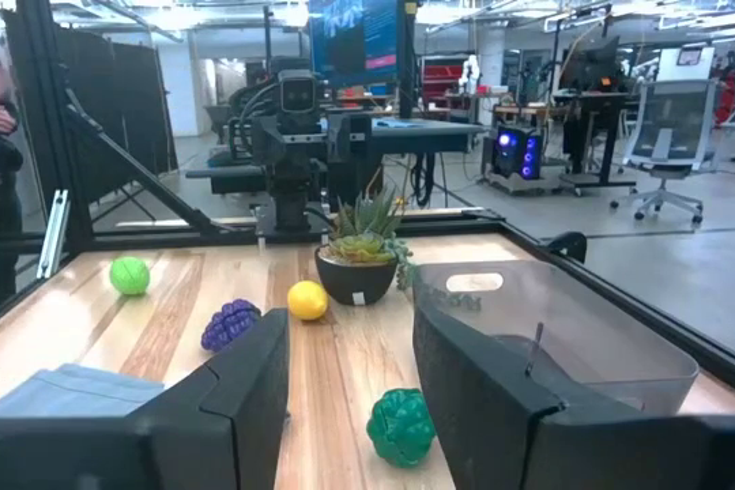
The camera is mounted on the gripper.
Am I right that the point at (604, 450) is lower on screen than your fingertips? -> yes
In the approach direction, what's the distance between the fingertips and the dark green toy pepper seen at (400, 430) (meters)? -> 0.132 meters
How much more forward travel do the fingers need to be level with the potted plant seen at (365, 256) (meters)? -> 0.371 meters
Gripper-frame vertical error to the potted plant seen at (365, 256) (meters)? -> 0.131 meters down
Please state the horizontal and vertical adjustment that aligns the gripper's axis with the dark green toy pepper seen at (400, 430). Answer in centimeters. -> 4.8 centimeters to the right and 15.7 centimeters down
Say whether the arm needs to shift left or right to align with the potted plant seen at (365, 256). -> right
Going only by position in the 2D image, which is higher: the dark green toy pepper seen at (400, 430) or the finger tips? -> the finger tips
